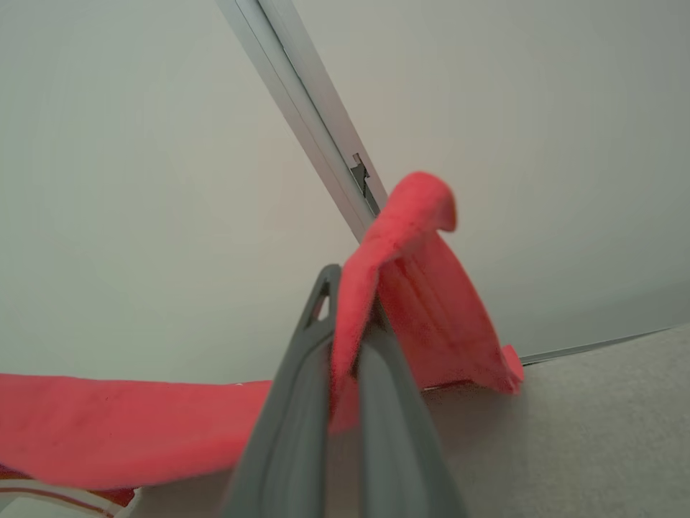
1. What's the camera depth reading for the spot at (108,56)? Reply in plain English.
16.0 in, roughly.
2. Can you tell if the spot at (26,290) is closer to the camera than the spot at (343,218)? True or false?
False
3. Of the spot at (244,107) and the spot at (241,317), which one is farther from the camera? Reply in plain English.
Looks like the spot at (241,317).
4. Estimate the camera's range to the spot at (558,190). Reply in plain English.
Roughly 16.7 in from the viewpoint.
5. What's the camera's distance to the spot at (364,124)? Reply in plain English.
Somewhere near 16.3 in.
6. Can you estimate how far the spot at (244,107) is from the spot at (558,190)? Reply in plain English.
Straight line: 15.5 in.
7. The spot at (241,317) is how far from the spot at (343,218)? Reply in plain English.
That's roughly 10.1 in.
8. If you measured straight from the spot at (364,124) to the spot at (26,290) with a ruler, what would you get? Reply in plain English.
I get 26.4 in.
